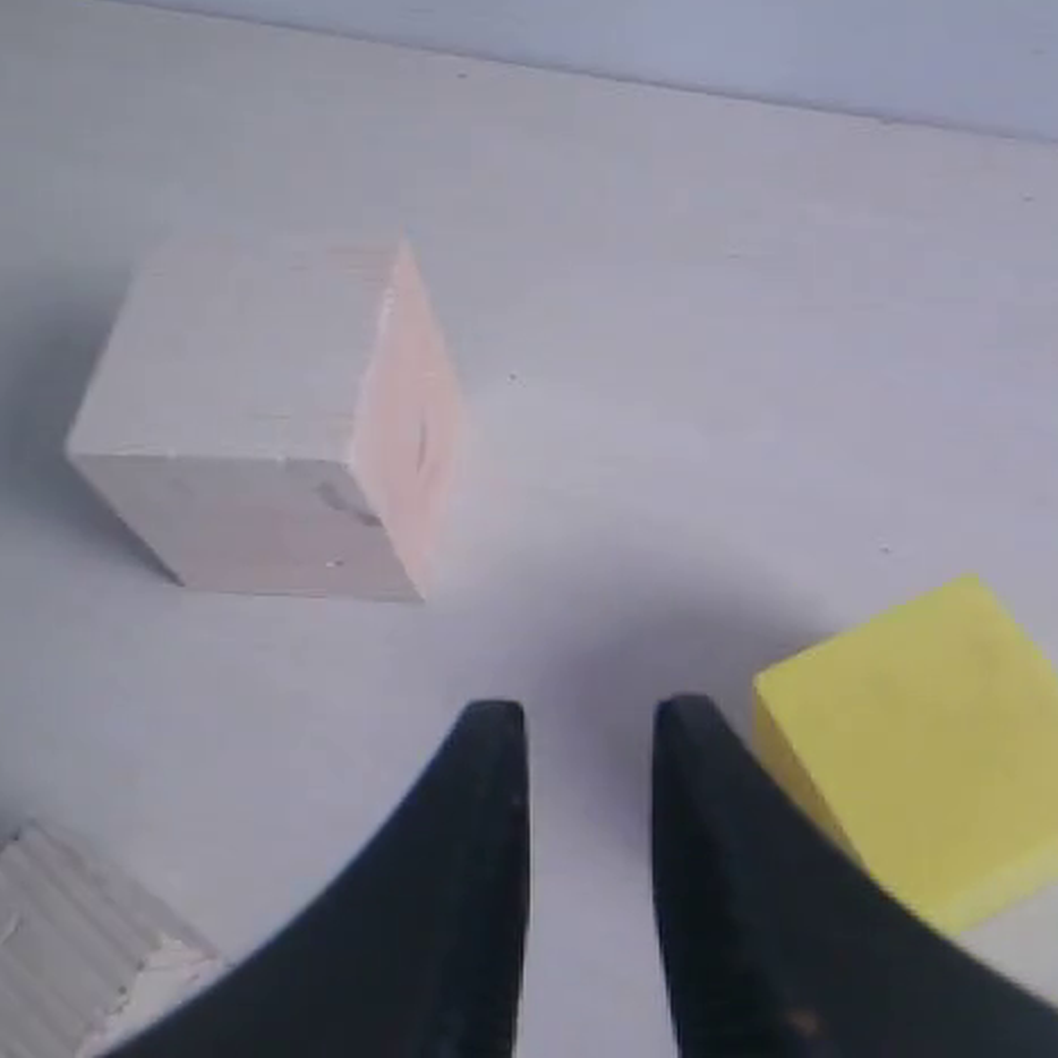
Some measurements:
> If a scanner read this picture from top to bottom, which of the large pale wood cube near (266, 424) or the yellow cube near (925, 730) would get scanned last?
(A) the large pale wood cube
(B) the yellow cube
B
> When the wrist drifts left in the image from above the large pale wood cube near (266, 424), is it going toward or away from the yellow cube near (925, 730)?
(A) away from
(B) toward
A
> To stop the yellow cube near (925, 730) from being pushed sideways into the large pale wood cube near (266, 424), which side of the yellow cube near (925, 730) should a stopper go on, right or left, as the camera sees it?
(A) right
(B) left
B
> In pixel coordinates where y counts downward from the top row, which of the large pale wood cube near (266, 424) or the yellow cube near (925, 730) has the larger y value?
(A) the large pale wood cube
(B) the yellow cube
B
